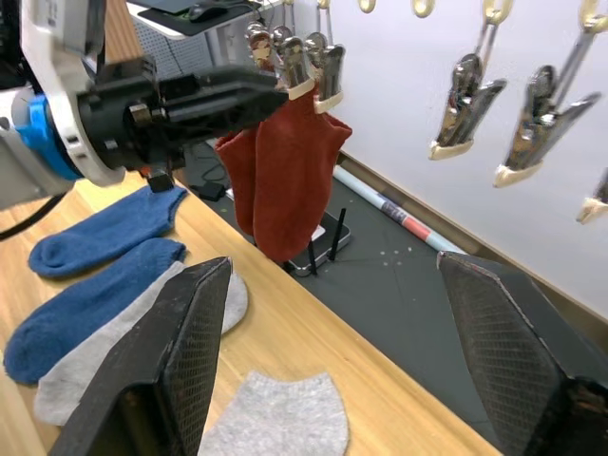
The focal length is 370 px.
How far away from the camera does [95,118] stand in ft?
0.651

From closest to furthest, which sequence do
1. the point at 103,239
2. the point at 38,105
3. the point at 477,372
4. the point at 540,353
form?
the point at 540,353 → the point at 477,372 → the point at 38,105 → the point at 103,239

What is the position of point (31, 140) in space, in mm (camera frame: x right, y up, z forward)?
(-151, 47, 203)

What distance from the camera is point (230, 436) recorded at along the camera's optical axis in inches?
11.78

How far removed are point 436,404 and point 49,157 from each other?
340 mm

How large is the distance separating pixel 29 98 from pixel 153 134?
0.073 metres

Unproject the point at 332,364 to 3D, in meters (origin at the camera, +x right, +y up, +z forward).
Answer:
(0.026, -0.128, 0.341)

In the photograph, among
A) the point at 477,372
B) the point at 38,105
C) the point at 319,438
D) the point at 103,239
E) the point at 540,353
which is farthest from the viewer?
the point at 103,239

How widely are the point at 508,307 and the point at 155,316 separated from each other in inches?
2.67

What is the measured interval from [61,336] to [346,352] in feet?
0.886

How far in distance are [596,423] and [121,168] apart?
240 millimetres

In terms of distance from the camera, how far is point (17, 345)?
0.333 metres

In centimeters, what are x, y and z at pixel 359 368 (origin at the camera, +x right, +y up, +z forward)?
(5.1, -13.1, 33.8)

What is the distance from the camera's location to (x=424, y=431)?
0.985 ft

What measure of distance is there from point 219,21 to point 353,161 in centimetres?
60.1

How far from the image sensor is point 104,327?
0.364 metres

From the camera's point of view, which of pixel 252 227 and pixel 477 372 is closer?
pixel 477 372

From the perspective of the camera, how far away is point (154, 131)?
0.677 ft

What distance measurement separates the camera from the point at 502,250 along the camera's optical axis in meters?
1.020

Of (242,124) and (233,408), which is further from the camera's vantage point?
(233,408)

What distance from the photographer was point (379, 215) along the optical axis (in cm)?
126.5

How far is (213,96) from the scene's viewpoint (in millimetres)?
204

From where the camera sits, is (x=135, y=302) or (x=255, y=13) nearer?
(x=135, y=302)
